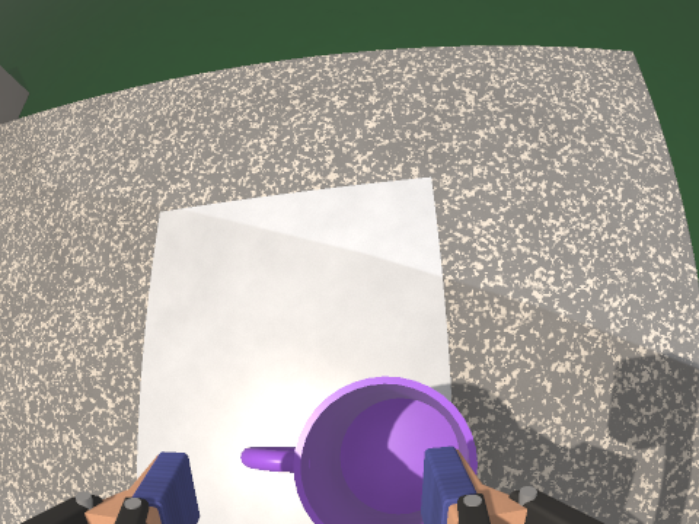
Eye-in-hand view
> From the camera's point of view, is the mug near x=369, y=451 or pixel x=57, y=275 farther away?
pixel x=57, y=275
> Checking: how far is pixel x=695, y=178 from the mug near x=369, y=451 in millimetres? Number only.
1233
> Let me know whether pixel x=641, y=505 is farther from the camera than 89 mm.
Yep.
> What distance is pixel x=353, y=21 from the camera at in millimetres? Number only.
1399
